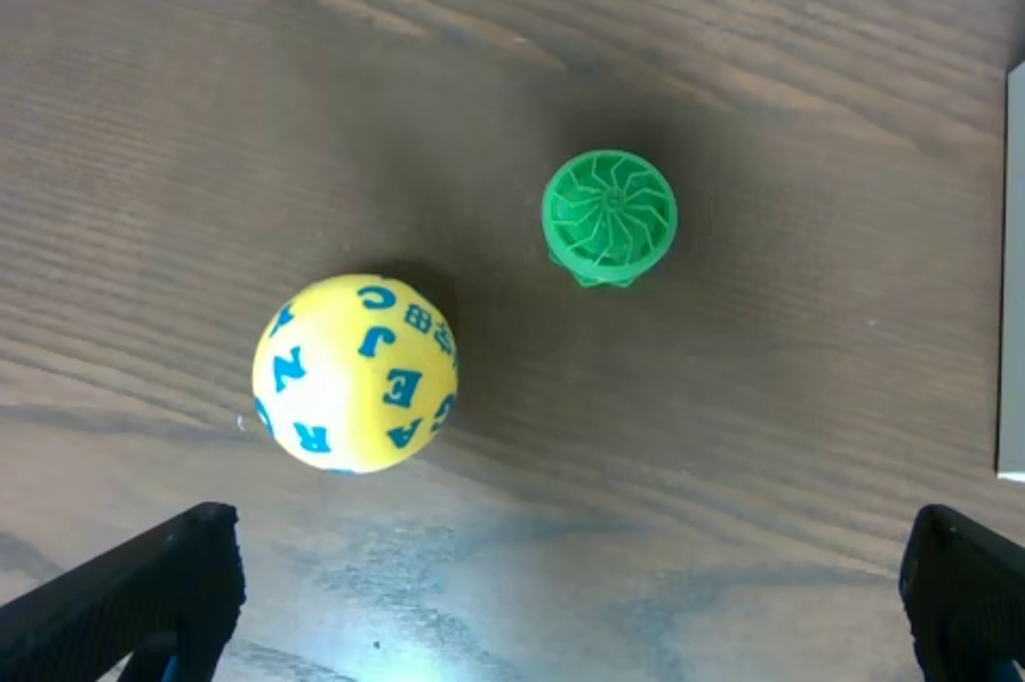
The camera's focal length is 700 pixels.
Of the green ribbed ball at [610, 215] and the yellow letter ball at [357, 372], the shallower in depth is the yellow letter ball.
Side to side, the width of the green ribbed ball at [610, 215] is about 2.0 inches.
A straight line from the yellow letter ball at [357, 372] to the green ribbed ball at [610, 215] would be 4.3 inches long.
